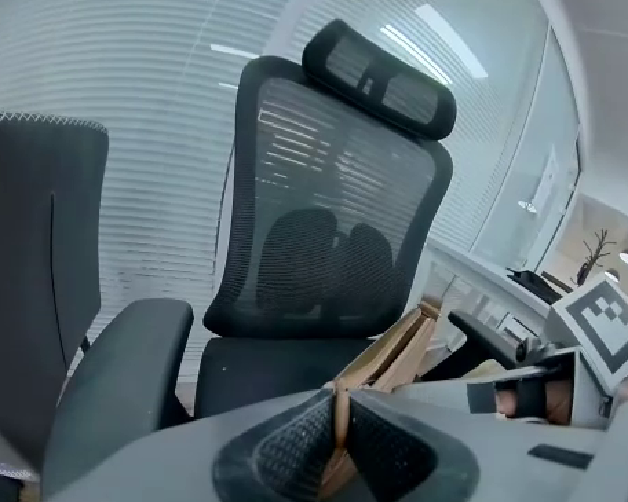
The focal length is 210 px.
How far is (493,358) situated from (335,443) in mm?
412

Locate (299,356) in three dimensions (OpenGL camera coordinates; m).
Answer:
(-0.035, -0.226, -0.409)

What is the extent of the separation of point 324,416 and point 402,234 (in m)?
0.463

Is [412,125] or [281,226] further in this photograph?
[412,125]

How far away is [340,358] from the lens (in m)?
0.439

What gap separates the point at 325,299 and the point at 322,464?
374 millimetres

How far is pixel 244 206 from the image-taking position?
1.149 feet

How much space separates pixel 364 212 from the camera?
43.5 cm

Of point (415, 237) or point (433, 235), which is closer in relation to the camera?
point (415, 237)

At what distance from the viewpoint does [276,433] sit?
0.188ft

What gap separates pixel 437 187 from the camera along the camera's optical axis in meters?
0.486

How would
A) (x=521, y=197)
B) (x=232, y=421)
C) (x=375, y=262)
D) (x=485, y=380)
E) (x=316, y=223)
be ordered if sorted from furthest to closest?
(x=521, y=197), (x=375, y=262), (x=316, y=223), (x=485, y=380), (x=232, y=421)

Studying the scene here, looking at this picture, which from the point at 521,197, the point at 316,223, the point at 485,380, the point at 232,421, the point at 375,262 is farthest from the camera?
the point at 521,197

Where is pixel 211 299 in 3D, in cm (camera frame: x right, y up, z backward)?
(-30.3, -13.3, -57.6)

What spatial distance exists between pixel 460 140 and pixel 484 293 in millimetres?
568

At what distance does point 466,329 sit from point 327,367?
0.318 m

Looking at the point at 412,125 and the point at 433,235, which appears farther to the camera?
the point at 433,235

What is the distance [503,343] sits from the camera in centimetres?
30.4

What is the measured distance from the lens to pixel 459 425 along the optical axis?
0.047 m

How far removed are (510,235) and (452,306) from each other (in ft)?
2.033

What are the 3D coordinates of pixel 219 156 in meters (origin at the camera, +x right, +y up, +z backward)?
(-0.219, 0.223, -0.463)

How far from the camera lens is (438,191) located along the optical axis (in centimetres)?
48.9

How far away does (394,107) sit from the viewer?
41.5 cm
